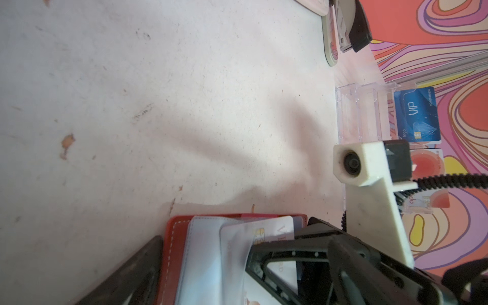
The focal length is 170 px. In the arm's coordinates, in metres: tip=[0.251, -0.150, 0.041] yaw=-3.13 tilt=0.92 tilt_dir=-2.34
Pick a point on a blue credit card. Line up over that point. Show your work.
Blue credit card: pixel (415, 106)
Going straight down, the gripper lands at: (218, 236)
Offset right in the picture ≈ 0.325 m
Offset up in the picture ≈ 0.141 m
Picture right, in the arm's axes = (cos(yaw), sin(yaw)) = (cos(-3.13), sin(-3.13)) = (-1.000, -0.012)
Picture up, in the arm's axes = (-sin(yaw), cos(yaw)) = (0.012, -1.000)
Move = offset right × picture right + offset up × picture up = 0.325 × (-1.000, -0.012) + 0.141 × (0.012, -1.000) = (-0.323, -0.145) m
New position = tip + move = (0.251, -0.150) + (-0.323, -0.145) = (-0.072, -0.295) m
Distance to move = √((-0.323)² + (-0.145)²) = 0.354 m
Lined up before moving (within 0.02 m)? 0.354 ≥ 0.02, so no
